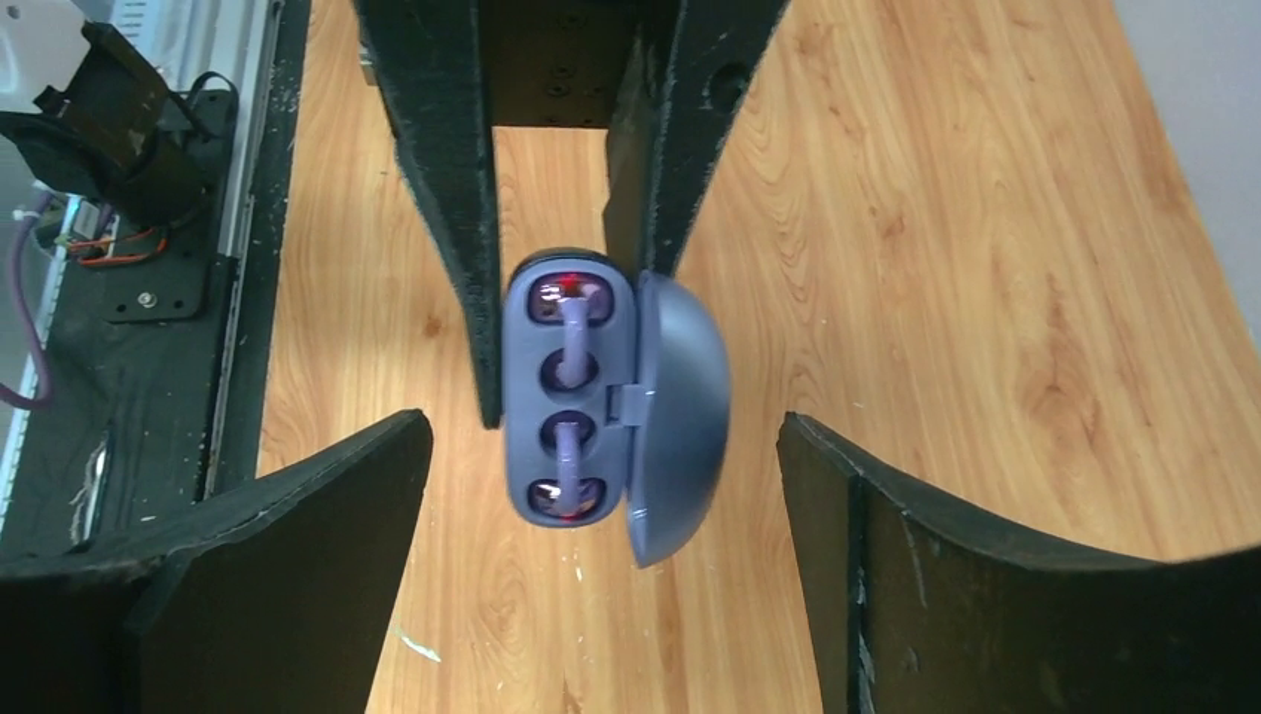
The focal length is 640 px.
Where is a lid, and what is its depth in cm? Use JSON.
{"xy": [680, 393], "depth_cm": 11.8}
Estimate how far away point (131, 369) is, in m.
0.442
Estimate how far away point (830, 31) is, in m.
0.550
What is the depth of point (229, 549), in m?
0.077
